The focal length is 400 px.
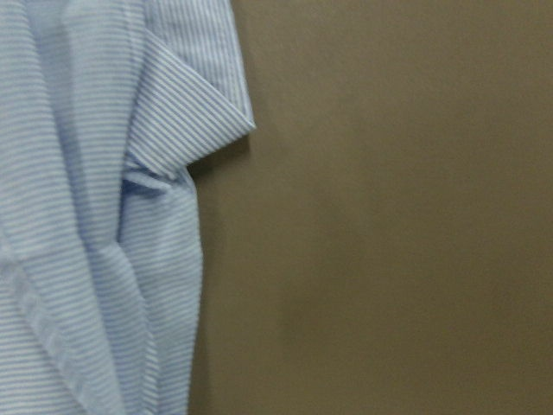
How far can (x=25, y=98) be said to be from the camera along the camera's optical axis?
148mm

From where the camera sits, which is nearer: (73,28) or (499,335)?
(73,28)

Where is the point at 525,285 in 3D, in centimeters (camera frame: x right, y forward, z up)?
(12.1, 19.4, -3.9)

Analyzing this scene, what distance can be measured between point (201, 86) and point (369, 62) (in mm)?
83

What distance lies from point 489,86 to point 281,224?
0.416 ft

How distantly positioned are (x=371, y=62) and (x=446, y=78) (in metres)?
0.038

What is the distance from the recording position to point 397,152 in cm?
19.4

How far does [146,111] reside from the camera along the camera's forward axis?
6.64 inches

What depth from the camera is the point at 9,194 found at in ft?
0.474

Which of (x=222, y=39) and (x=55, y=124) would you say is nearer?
(x=55, y=124)

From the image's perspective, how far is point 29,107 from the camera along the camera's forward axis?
0.148 m

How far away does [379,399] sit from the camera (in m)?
0.182

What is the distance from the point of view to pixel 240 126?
17.5cm

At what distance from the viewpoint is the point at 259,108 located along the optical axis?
189 millimetres

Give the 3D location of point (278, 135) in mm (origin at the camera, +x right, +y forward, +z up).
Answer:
(0, 189, 34)

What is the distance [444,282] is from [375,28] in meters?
0.128

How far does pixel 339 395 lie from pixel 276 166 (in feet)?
0.355

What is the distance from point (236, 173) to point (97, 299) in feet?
0.258

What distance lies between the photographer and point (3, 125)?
0.472 ft

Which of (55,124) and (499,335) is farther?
(499,335)

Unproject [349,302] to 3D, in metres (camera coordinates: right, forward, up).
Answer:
(0.033, 0.185, -0.044)
